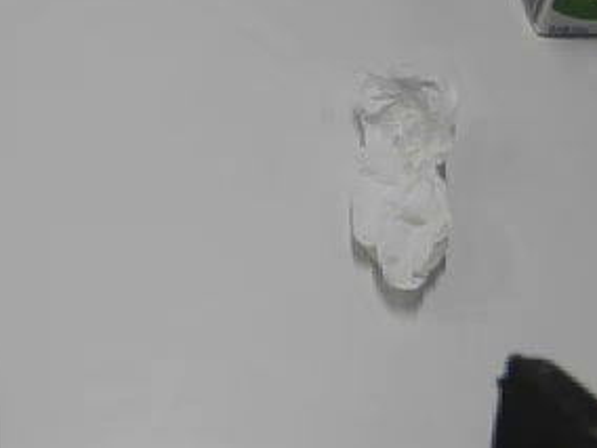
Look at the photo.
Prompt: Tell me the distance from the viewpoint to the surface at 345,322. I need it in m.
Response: Somewhere near 0.402 meters.

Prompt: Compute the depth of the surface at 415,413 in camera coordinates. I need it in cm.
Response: Roughly 38.3 centimeters from the viewpoint.

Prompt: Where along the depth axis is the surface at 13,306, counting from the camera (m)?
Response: The camera is 0.389 meters from the surface at 13,306.

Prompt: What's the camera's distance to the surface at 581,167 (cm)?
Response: The surface at 581,167 sits about 46.1 centimeters away.

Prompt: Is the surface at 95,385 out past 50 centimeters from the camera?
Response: no

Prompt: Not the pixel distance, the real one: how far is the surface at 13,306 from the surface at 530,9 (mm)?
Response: I'd say 284 millimeters.

